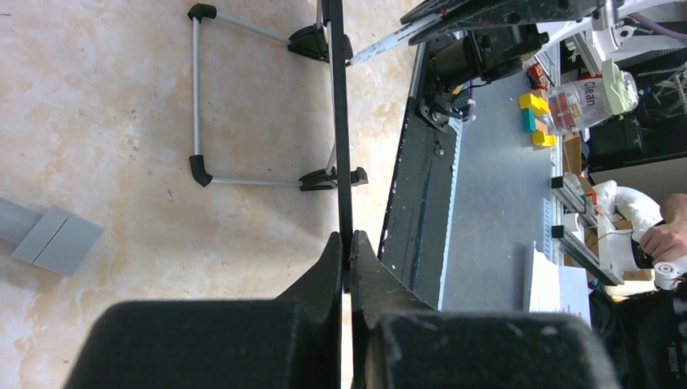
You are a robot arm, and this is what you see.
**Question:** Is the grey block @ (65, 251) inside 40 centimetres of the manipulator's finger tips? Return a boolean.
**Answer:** True

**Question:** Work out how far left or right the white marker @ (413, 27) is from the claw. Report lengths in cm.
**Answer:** Right 4.8 centimetres.

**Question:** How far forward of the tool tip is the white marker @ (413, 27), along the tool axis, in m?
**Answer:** 0.182 metres.

